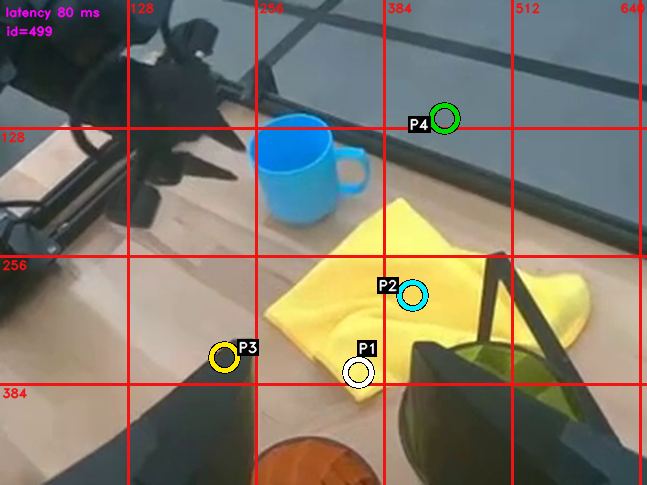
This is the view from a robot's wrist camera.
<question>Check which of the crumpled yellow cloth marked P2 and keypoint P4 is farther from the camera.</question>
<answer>keypoint P4</answer>
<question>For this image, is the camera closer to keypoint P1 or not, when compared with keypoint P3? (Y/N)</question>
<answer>N</answer>
